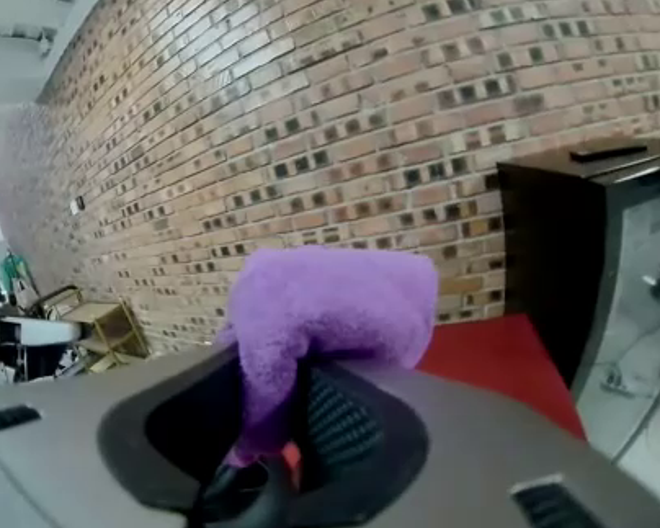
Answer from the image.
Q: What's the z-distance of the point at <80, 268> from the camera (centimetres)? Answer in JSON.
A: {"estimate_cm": 142.7}
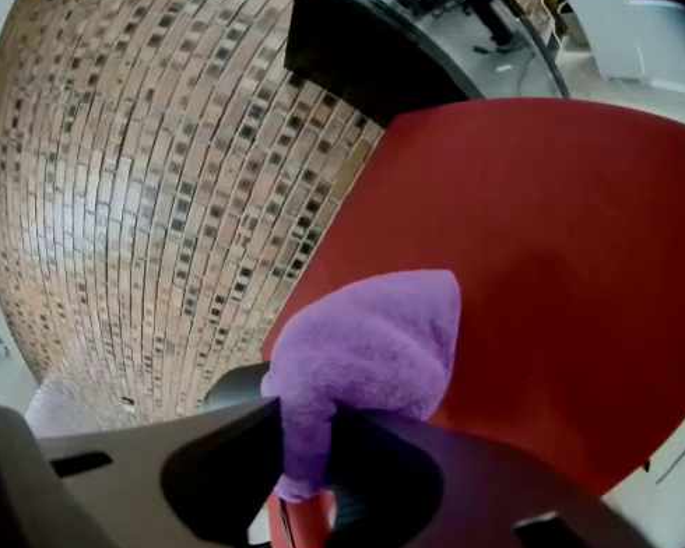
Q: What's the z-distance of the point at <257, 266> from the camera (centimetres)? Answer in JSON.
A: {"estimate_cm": 78.8}
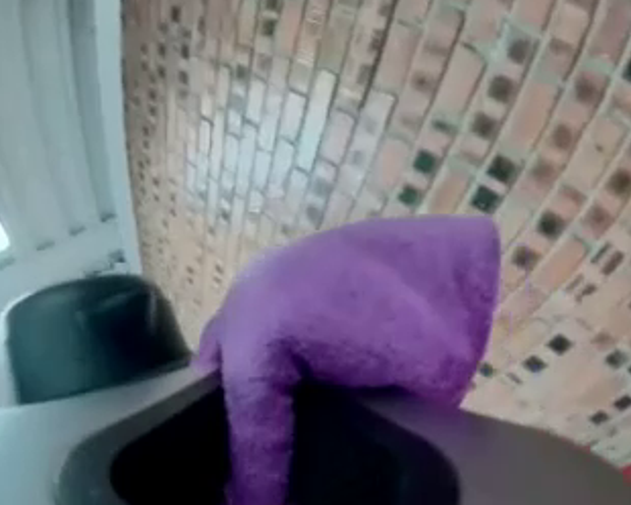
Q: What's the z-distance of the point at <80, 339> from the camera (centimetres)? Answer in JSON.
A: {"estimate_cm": 10.6}
